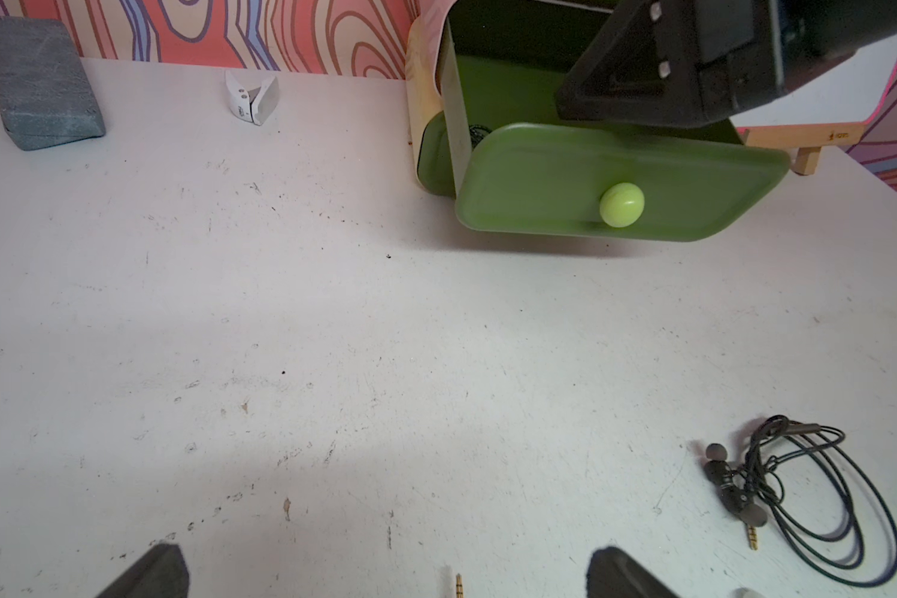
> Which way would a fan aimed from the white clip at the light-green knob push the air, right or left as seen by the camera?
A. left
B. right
B.
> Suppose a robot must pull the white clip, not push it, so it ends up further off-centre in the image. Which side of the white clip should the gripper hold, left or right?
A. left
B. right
A.
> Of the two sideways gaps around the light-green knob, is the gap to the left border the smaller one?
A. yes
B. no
B.
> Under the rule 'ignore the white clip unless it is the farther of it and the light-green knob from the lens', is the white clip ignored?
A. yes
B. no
B.
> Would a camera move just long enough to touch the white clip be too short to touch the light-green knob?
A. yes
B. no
B.
